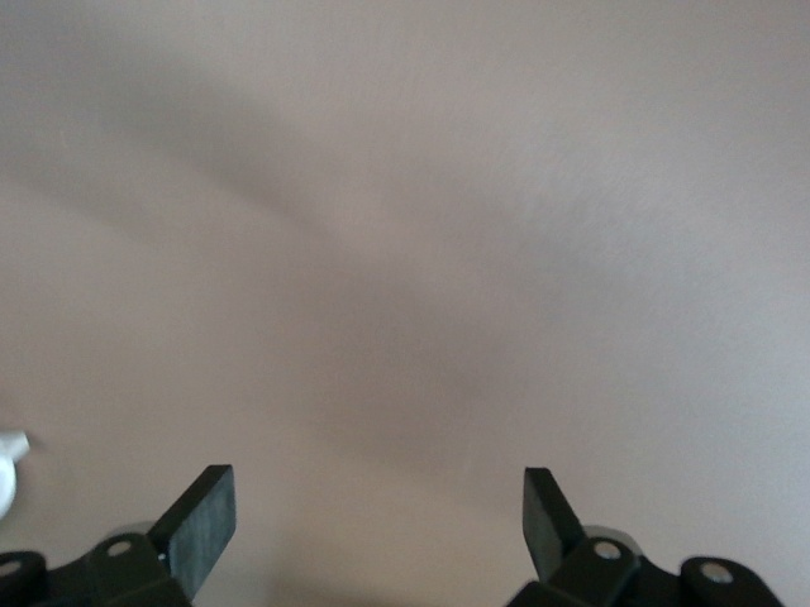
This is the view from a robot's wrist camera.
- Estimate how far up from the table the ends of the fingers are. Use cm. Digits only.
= 16.1
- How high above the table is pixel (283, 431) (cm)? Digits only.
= 0.0
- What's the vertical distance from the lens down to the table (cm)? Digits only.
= 28.1
